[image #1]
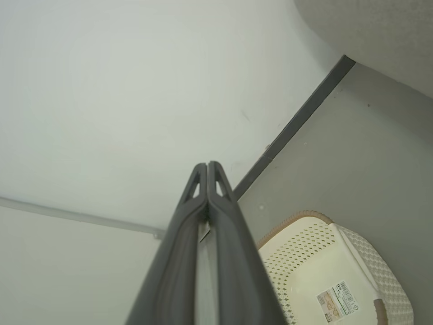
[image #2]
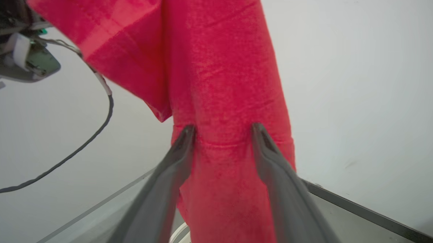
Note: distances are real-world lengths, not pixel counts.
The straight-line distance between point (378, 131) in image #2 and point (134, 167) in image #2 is 73.9cm.
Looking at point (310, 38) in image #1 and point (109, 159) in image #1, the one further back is point (109, 159) in image #1.
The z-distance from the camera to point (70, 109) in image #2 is 49.7cm.
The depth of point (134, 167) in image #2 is 64.4cm.
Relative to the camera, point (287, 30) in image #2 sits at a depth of 49.1cm.
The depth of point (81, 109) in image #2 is 51.2cm.
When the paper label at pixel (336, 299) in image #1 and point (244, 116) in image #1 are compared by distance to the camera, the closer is the paper label at pixel (336, 299) in image #1.
